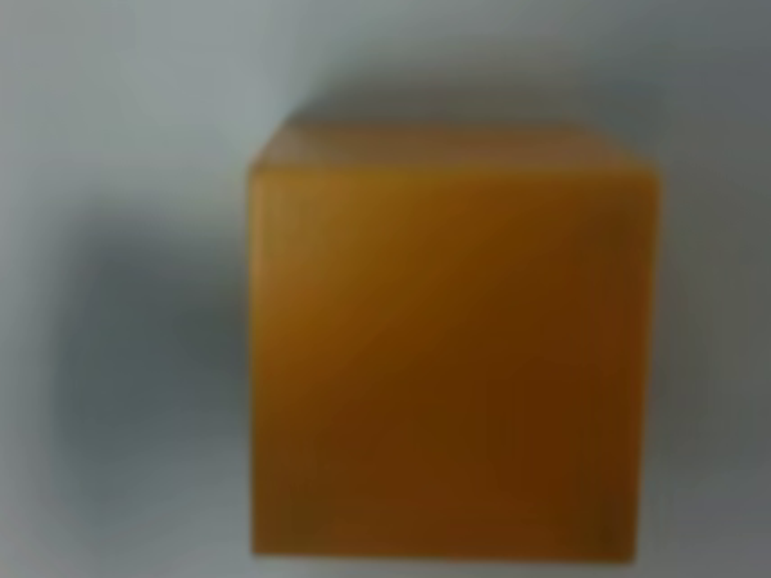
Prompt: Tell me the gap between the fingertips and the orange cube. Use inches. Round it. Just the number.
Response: 1

